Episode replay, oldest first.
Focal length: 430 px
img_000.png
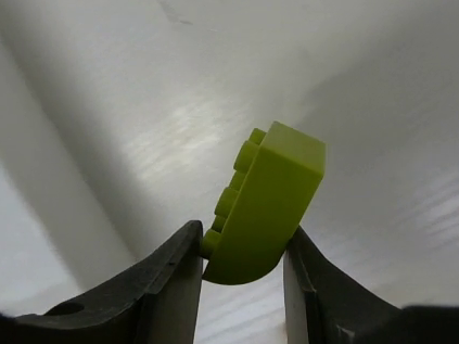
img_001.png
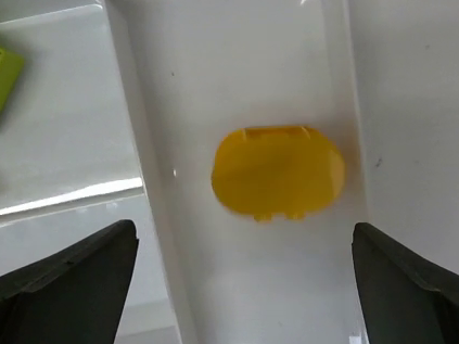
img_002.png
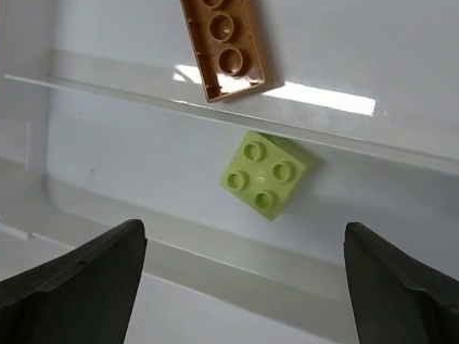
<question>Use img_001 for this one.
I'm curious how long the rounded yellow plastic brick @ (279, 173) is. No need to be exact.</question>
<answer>6 centimetres</answer>
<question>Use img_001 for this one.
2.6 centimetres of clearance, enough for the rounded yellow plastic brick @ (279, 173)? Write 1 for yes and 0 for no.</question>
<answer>0</answer>
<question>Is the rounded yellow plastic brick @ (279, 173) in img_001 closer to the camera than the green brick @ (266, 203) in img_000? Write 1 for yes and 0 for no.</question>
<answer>0</answer>
